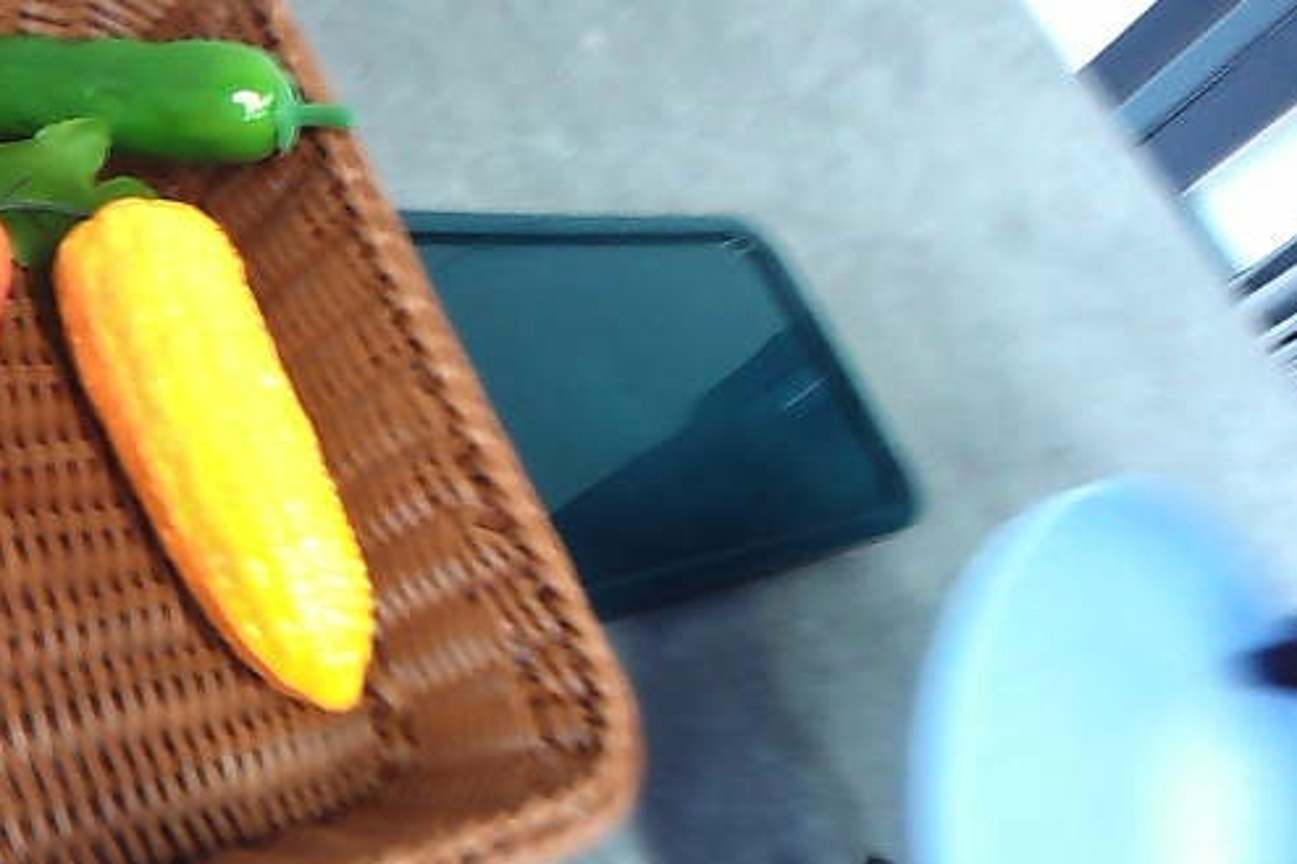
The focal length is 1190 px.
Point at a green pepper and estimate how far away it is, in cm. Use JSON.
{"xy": [77, 85], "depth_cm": 31.5}
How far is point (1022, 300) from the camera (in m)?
0.692
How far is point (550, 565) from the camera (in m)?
0.308
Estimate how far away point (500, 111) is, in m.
0.504
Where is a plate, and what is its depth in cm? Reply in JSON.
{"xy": [1098, 768], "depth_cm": 34.0}
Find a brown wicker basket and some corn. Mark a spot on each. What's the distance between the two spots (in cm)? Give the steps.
Brown wicker basket: pixel (497, 660), depth ≈ 31.0 cm
Corn: pixel (221, 450), depth ≈ 28.3 cm
Offset across the image ≈ 8.3 cm
Depth offset = 31.0 − 28.3 = 2.7 cm
Distance = √(offset across the image² + depth offset²) = √(8.3² + 2.7²) = 8.7 cm
